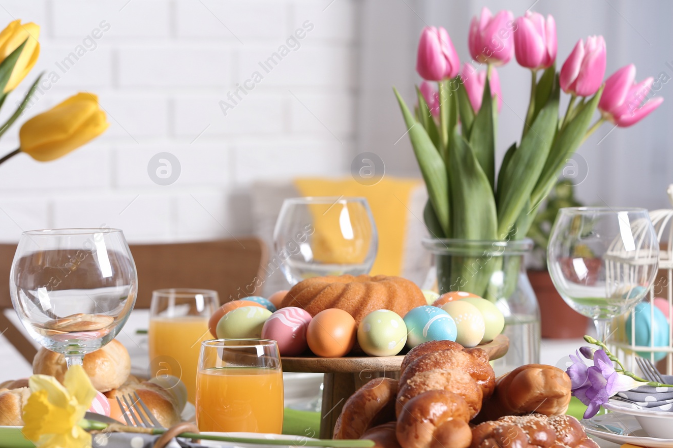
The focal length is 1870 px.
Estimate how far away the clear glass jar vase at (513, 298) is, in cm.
194.0
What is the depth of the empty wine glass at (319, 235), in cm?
196.7
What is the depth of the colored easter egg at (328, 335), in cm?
165.3
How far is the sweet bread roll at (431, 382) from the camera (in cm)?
154.2
